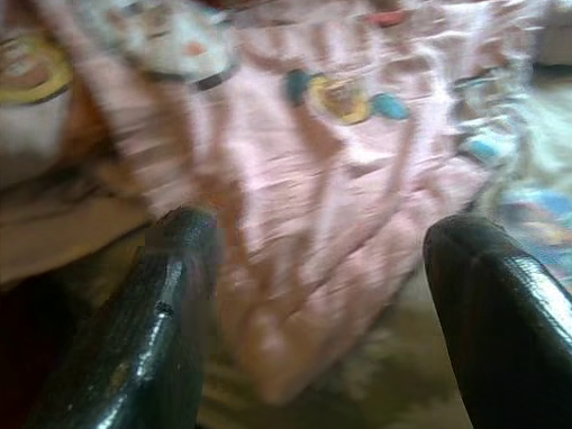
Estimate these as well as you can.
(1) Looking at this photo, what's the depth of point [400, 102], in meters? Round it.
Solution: About 0.50 m.
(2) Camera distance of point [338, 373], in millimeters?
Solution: Around 351 mm.
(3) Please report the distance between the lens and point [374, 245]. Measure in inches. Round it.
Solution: Roughly 14 in.
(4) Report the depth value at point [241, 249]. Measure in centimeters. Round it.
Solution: The depth is 36 cm.
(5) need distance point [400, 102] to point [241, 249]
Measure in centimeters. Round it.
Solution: I'd say 26 cm.
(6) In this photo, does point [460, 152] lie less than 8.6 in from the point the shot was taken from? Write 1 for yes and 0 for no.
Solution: 0
